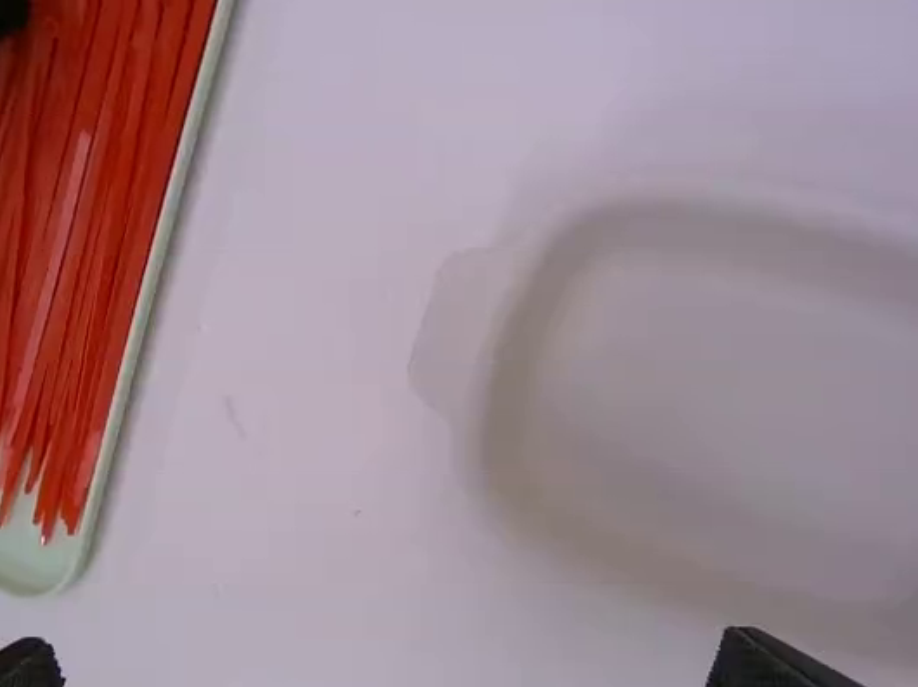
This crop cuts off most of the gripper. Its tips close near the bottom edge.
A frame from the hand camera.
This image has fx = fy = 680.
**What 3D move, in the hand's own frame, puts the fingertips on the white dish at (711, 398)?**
124mm to the right, 32mm down, 168mm forward

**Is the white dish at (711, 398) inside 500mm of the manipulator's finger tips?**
yep

